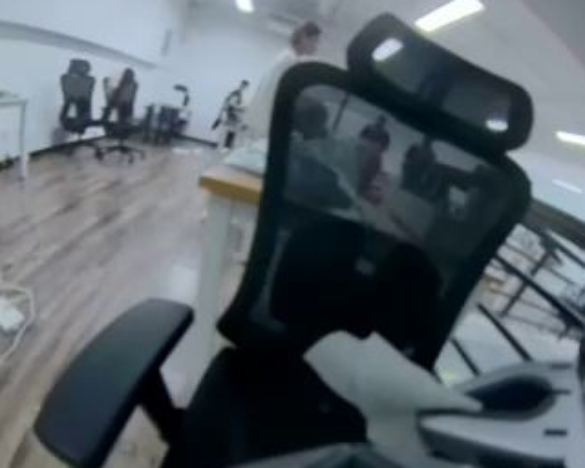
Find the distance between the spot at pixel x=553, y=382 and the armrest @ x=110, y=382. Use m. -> 0.4 m.
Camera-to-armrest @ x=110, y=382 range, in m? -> 0.2 m.
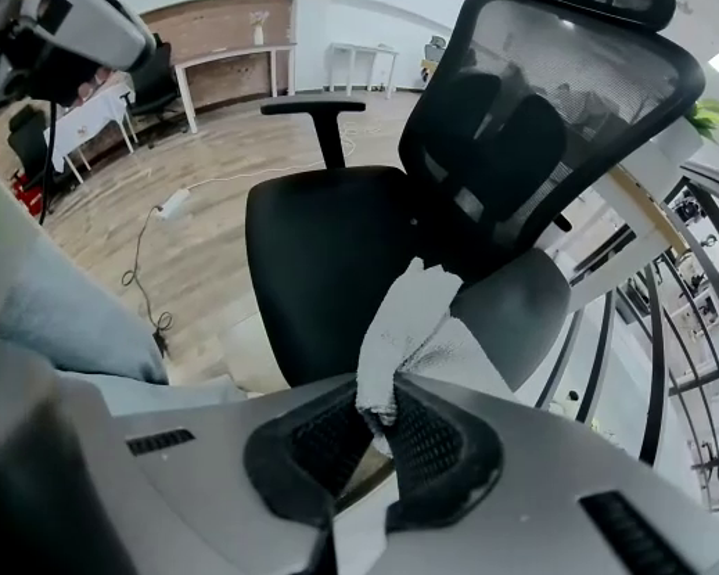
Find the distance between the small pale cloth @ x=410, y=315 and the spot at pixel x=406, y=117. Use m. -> 3.0 m.
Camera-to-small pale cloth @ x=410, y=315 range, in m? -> 0.1 m.
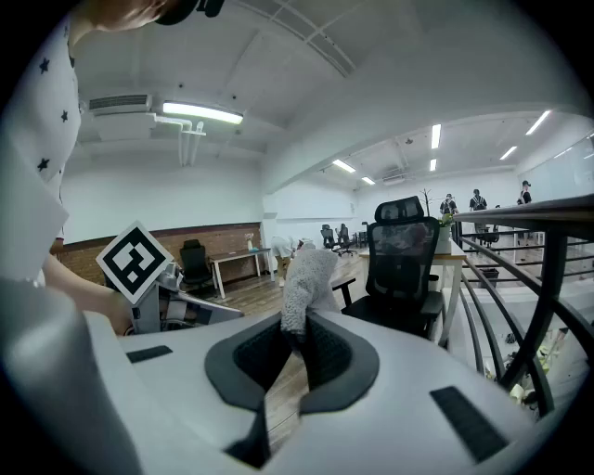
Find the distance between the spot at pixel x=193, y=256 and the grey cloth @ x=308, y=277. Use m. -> 3.1 m.
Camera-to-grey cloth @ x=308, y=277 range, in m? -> 0.1 m.
